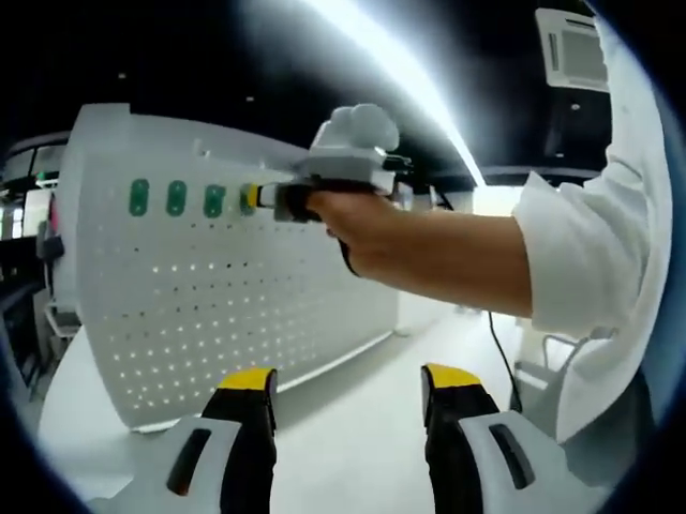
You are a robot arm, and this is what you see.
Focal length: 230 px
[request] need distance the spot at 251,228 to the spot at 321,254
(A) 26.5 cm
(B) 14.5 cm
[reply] (B)
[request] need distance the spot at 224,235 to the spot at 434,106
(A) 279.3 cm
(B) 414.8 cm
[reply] (A)
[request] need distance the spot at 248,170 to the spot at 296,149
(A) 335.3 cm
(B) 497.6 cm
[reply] (A)
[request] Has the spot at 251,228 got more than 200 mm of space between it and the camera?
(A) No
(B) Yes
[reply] (B)
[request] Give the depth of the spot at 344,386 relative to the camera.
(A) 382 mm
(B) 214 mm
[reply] (A)
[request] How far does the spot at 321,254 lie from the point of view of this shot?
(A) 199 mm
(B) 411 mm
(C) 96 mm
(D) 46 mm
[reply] (B)
